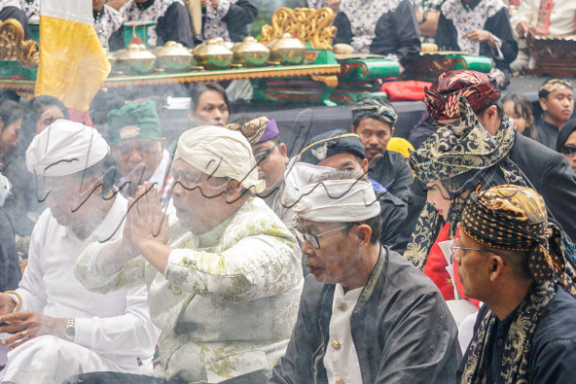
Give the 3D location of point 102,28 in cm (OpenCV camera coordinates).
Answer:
(-142, -125, 758)

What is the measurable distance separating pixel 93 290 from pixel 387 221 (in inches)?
59.7

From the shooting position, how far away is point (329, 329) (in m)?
3.36

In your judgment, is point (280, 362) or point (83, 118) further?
point (83, 118)

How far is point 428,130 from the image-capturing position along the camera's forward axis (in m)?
6.22

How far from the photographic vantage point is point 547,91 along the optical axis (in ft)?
21.3

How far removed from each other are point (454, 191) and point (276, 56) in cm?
322

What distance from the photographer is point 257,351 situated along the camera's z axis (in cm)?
368

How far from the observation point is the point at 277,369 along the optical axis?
347 cm

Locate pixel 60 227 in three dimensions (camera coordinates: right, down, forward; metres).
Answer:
(-0.99, 0.16, 4.33)

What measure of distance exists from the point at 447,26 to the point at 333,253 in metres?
5.75

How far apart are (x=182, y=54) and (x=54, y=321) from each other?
274 cm

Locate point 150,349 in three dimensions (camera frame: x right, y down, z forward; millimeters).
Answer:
(-589, 674, 4259)

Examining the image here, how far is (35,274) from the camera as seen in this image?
438cm

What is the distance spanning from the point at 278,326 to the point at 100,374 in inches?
31.5

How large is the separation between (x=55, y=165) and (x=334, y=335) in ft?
5.00

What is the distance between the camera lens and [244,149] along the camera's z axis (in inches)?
145

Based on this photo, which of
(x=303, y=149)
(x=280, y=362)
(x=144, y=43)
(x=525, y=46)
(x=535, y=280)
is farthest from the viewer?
(x=525, y=46)

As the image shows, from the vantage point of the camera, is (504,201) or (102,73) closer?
(504,201)

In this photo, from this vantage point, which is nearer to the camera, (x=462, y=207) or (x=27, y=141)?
(x=462, y=207)

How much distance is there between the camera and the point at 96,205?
4.27 meters

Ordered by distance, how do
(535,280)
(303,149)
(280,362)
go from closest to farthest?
1. (535,280)
2. (280,362)
3. (303,149)

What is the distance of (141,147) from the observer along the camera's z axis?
4.59 metres
